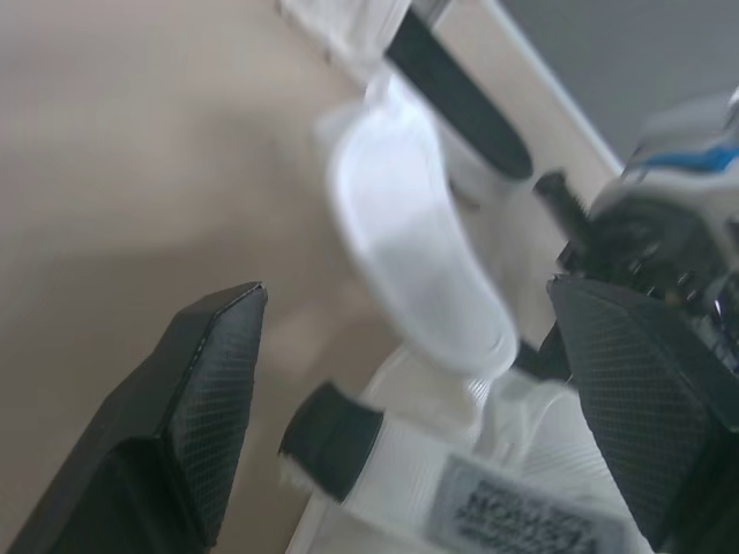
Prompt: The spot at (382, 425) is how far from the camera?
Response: approx. 100 millimetres

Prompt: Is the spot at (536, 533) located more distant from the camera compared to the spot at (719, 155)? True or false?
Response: false

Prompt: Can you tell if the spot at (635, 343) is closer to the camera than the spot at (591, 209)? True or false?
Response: true

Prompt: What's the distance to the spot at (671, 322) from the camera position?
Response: approx. 71 millimetres

